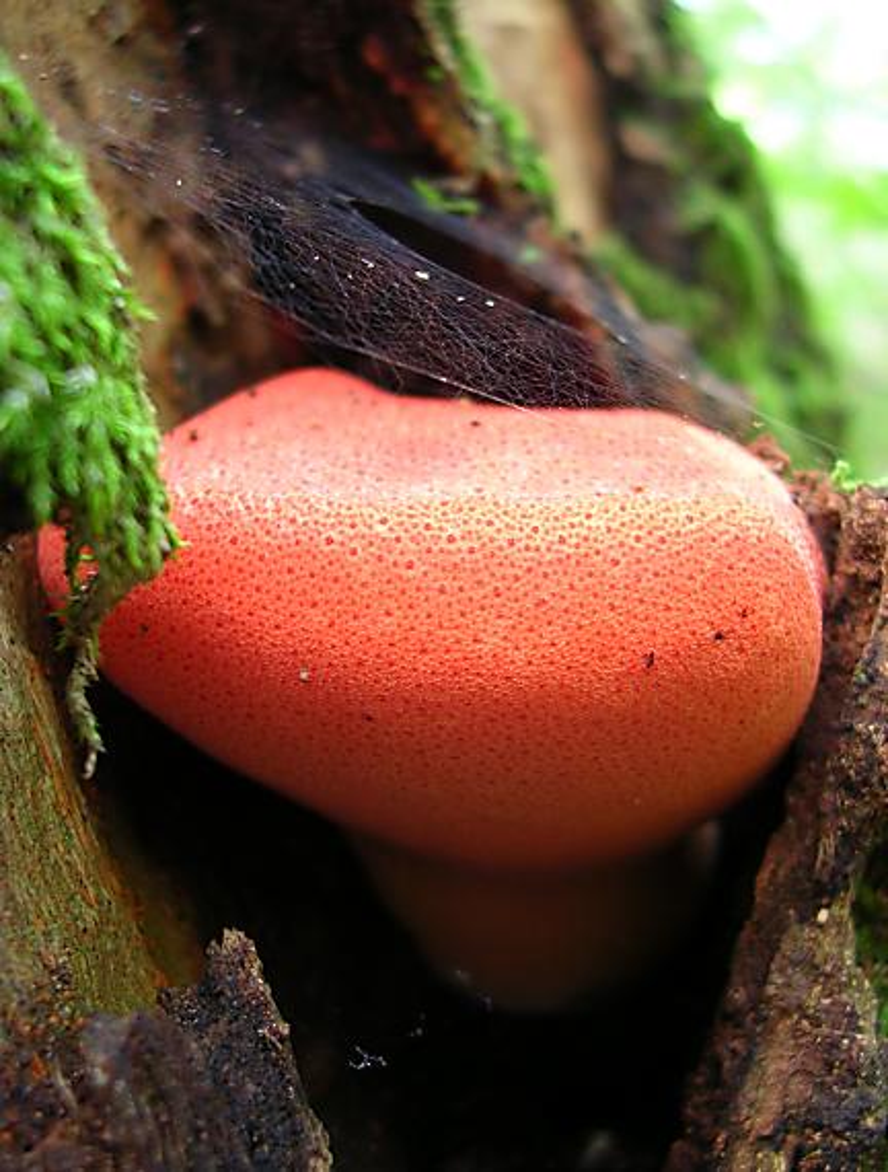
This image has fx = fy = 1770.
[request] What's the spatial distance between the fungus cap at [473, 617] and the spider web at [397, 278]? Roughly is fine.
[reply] about 4 cm
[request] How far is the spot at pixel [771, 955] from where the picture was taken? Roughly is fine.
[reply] about 21 cm
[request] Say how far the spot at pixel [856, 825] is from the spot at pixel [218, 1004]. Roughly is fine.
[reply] about 8 cm
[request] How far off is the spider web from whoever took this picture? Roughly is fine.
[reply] about 21 cm
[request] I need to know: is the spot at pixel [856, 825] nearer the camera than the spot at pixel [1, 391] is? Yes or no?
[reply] no
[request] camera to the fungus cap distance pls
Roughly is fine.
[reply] about 20 cm
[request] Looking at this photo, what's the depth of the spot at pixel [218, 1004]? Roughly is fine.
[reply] about 19 cm
